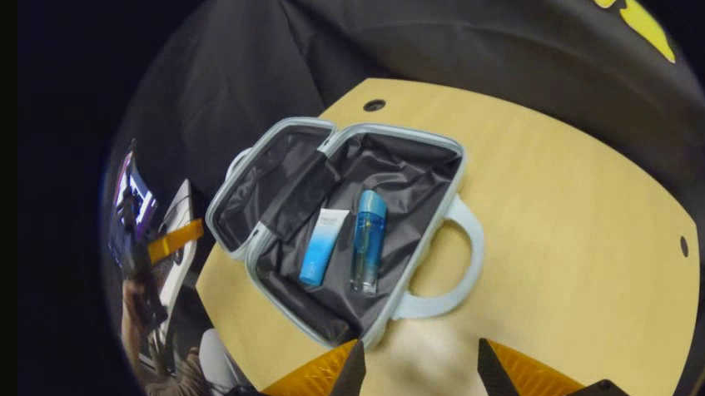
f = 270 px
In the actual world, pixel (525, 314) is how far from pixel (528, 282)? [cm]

4.6 cm

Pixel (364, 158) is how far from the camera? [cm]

43.6 cm

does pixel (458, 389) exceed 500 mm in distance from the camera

no

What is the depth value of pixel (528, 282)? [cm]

26.9 cm

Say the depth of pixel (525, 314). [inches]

9.7 in

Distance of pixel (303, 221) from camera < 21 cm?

no

